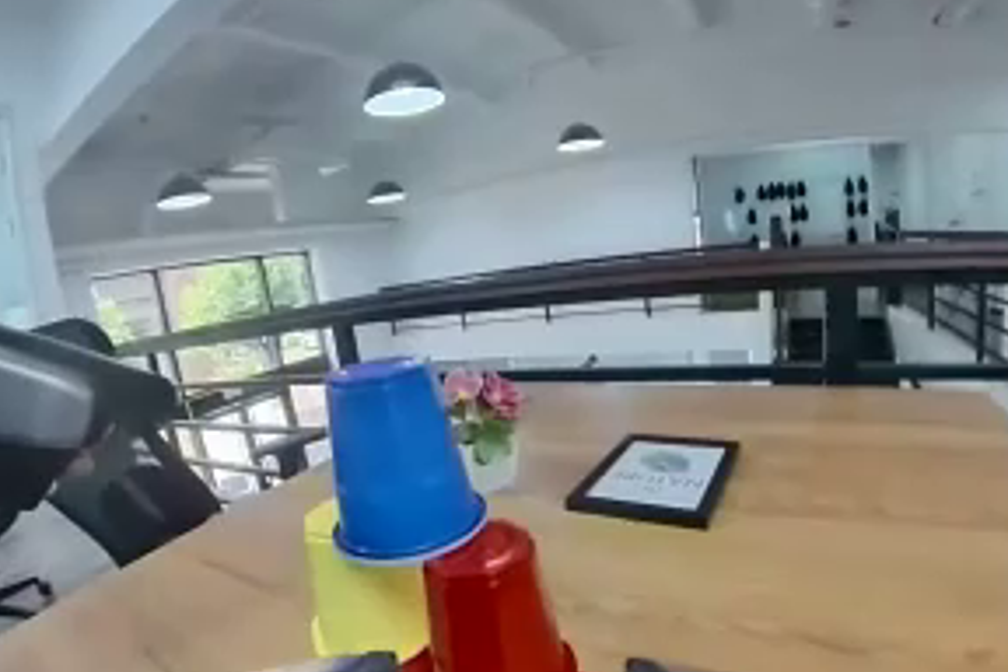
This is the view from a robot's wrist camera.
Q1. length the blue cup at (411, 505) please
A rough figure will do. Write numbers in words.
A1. Eight centimetres

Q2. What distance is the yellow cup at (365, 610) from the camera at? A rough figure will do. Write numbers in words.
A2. Twenty-five centimetres

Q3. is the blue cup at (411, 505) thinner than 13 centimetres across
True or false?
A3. True

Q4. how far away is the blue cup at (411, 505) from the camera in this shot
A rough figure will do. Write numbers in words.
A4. Twenty-one centimetres

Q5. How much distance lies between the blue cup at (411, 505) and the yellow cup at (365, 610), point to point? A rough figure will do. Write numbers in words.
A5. Eight centimetres

